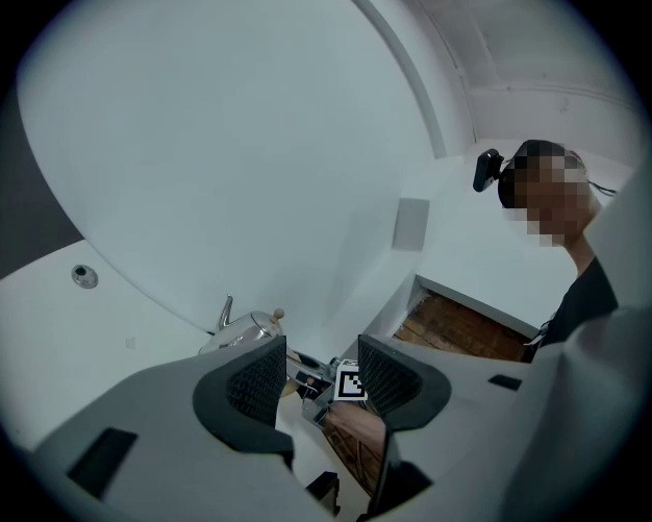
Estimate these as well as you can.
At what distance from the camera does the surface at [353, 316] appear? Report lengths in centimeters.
about 58.1 centimeters
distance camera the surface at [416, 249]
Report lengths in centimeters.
about 60.7 centimeters
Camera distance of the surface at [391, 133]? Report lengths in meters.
about 0.520 meters
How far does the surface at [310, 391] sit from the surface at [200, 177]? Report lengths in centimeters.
about 52.9 centimeters
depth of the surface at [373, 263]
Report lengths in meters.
about 0.660 meters
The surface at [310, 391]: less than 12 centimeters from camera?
nope
